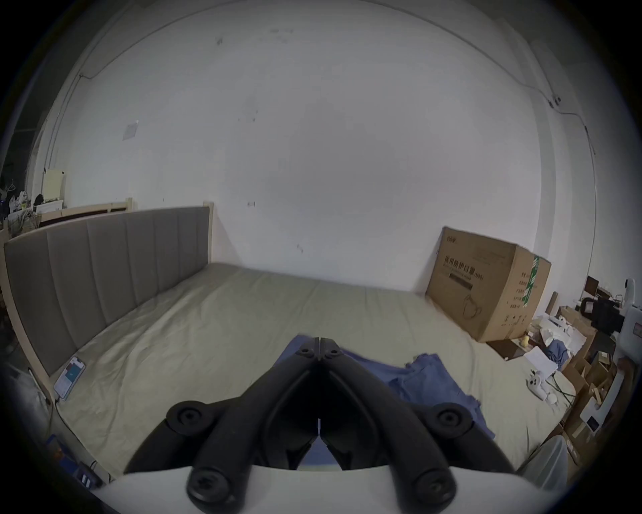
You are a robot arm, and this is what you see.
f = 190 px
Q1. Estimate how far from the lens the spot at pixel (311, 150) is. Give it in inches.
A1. 39.3 inches.

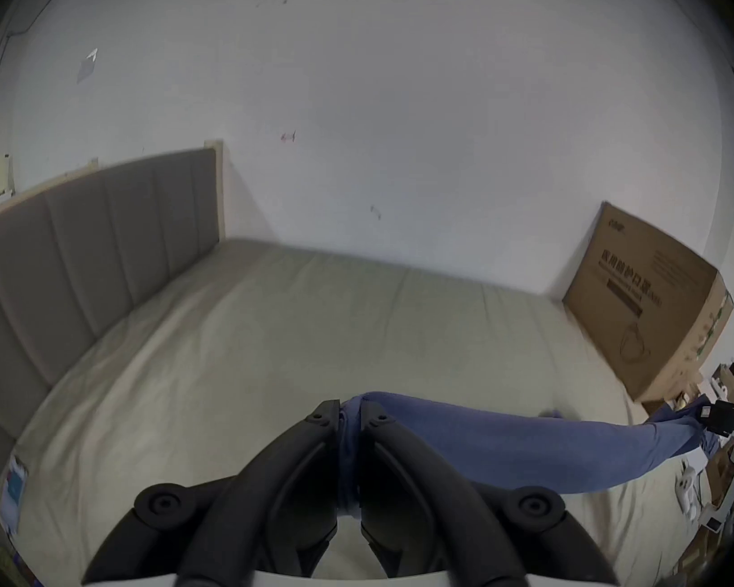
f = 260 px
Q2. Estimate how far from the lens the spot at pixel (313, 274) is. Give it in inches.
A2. 29.5 inches.

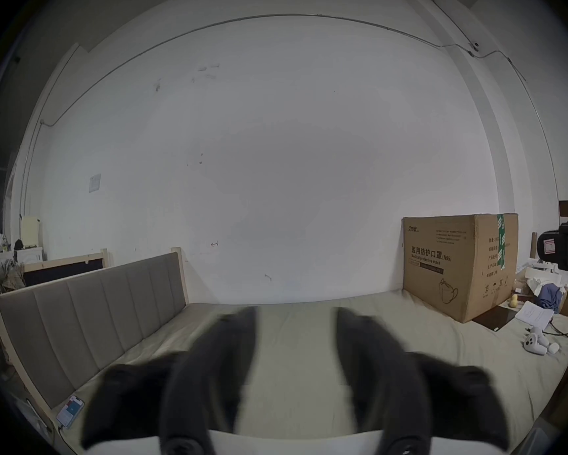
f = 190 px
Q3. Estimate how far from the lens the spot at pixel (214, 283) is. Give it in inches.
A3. 45.7 inches.

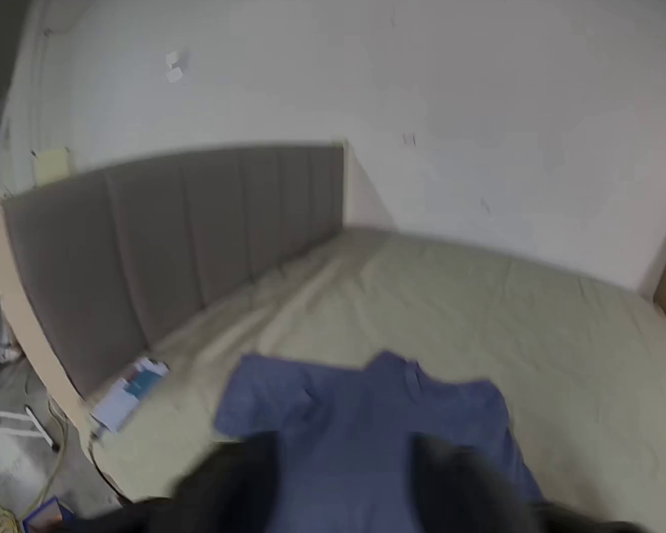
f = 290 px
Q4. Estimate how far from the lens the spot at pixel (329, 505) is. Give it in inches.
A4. 9.0 inches.

